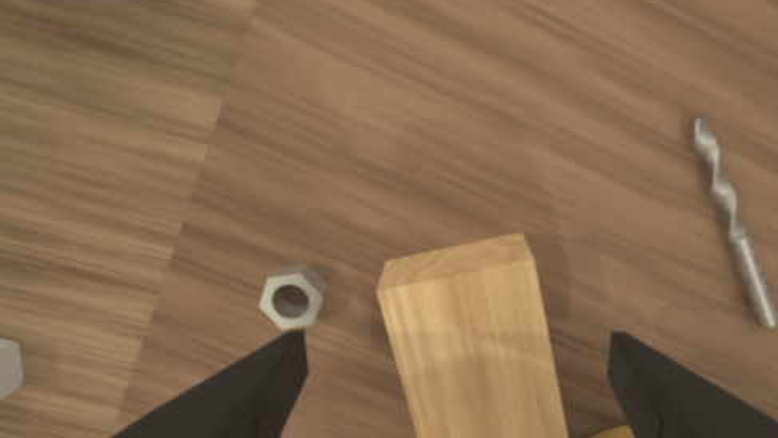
1. which way to nudge the arm for the nut, left or right
left
2. which way to nudge the arm for the drill bit, left or right
right
3. which way to nudge the arm for point x=0, y=112, left or right
left
4. What horizontal-and-vertical displacement aligns the gripper with the block at x=476, y=368? Report lengths in inches. Count right and up as positive.
[0.2, -0.1]
5. Still short of the drill bit after the jaws advance 1.5 inches straight ahead? (yes/no)
No.
